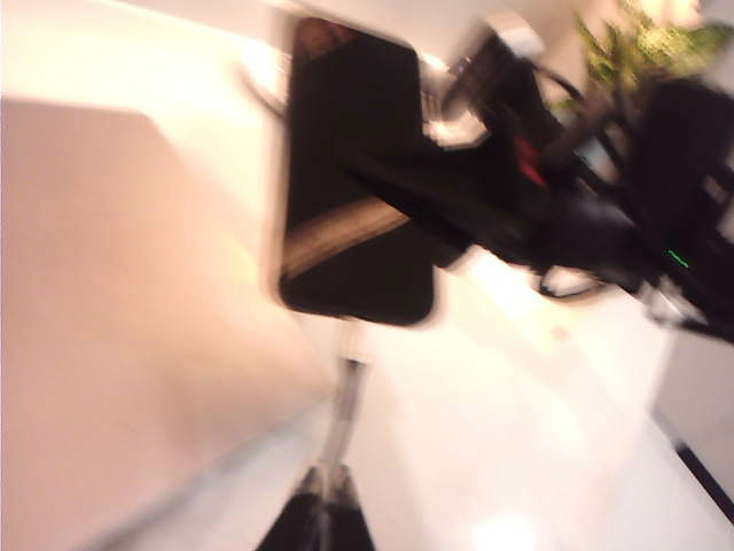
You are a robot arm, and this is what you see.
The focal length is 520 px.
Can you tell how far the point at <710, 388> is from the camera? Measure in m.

roughly 2.11 meters

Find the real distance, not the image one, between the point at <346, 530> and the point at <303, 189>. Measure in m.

roughly 0.17 meters

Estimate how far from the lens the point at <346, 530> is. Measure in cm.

roughly 8 centimeters

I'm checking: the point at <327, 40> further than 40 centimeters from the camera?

no

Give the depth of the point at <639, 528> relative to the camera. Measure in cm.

roughly 177 centimeters

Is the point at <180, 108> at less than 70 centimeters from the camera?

yes

